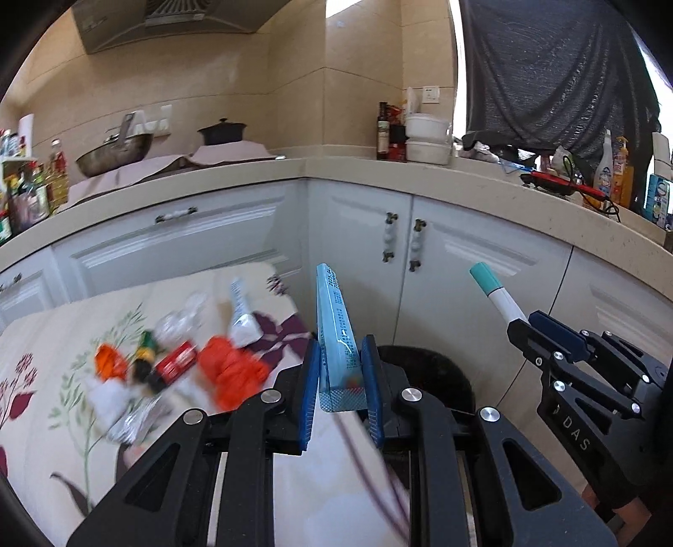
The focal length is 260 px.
Need the closer of the surface at (282, 417) and the surface at (183, 89) to the camera. the surface at (282, 417)
Need to know the nearer one: the surface at (288, 442) or the surface at (478, 290). the surface at (288, 442)
the depth at the surface at (343, 135) in millimeters? around 853 mm
how about the surface at (487, 313), is it farther than 200 mm from the camera yes
Say the depth of the surface at (278, 145). In millimeters, please. around 1058 mm
dist the surface at (288, 442) to the surface at (478, 290) in millimeters? around 485 mm
